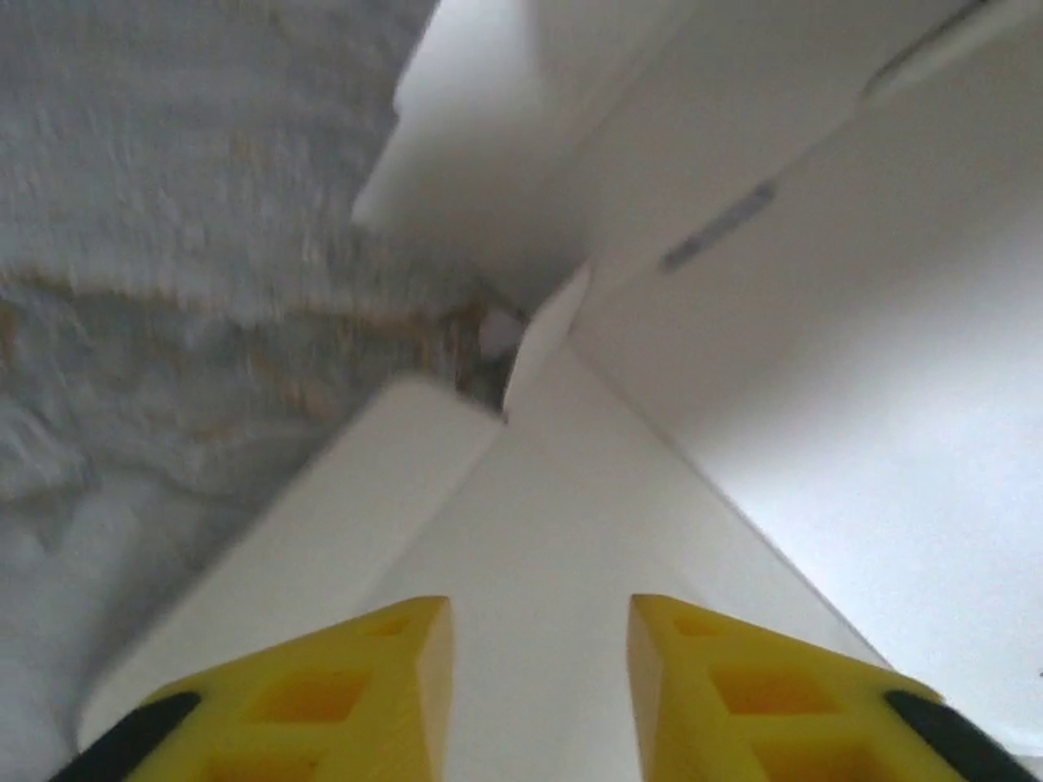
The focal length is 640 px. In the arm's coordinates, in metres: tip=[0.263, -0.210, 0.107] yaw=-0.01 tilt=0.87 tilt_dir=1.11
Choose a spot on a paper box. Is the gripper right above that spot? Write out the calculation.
Paper box: pixel (848, 408)
Spot straight below the gripper: (377, 614)
Offset right in the image: about 0.116 m
Offset up in the image: about 0.057 m
Image right, in the arm's axes = (cos(yaw), sin(yaw)) = (cos(-0.01), sin(-0.01)) = (1.000, -0.010)
Image up, in the arm's axes = (-sin(yaw), cos(yaw)) = (0.010, 1.000)
Move = offset right * image right + offset up * image up = 0.116 * (1.000, -0.010) + 0.057 * (0.010, 1.000) = (0.117, 0.056) m
Target = tip + move = (0.263, -0.210) + (0.117, 0.056) = (0.380, -0.154) m
Length of the move = sqrt(0.117^2 + 0.056^2) = 0.130 m
Lined up (within 0.02 m)? 0.130 >= 0.02, so no
